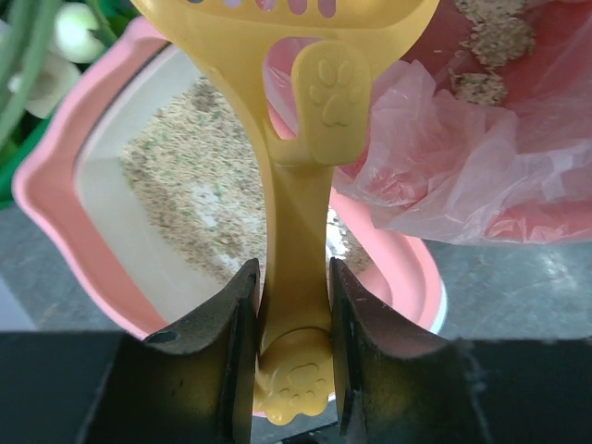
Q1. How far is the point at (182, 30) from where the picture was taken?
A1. It's about 8.7 centimeters away.

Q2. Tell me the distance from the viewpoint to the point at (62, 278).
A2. I'd estimate 52.9 centimeters.

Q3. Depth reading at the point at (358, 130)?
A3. The depth is 9.2 centimeters.

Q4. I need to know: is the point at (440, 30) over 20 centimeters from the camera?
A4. Yes.

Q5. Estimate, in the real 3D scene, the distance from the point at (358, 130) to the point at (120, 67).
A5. I'd say 26.5 centimeters.

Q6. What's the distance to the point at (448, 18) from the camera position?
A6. Depth: 31.8 centimeters.

